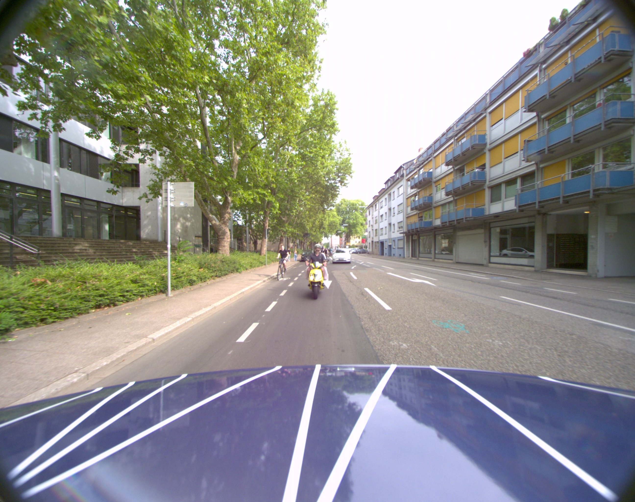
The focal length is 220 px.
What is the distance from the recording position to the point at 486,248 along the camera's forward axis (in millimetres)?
16948

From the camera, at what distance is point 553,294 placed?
7.87 m

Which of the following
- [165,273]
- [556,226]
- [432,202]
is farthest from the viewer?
[432,202]

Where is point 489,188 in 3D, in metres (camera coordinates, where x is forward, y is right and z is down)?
(16.66, 12.79, -4.86)

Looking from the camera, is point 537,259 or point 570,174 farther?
point 537,259

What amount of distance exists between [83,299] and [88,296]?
0.36 ft

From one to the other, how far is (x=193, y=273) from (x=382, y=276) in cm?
939

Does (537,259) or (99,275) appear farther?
(537,259)

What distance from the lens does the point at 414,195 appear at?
30348 millimetres

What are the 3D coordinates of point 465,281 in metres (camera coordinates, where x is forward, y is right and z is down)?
(11.09, 7.31, 1.40)

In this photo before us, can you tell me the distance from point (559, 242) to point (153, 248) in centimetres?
2641

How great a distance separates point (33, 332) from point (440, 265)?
74.4 ft

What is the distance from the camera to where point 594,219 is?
33.7ft

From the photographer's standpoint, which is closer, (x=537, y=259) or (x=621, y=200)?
(x=621, y=200)

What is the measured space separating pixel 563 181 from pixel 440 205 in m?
13.3

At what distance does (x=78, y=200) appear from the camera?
1905 centimetres

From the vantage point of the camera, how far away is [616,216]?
989 centimetres

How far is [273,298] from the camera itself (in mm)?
7754

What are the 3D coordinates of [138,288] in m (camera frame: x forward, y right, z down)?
(6.15, -4.98, 0.97)

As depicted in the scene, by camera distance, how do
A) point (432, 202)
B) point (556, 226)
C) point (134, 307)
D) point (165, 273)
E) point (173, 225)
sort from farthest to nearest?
1. point (432, 202)
2. point (173, 225)
3. point (556, 226)
4. point (165, 273)
5. point (134, 307)

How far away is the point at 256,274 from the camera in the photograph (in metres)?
14.3

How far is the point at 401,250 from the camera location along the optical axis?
1373 inches

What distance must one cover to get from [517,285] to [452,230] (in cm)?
1303
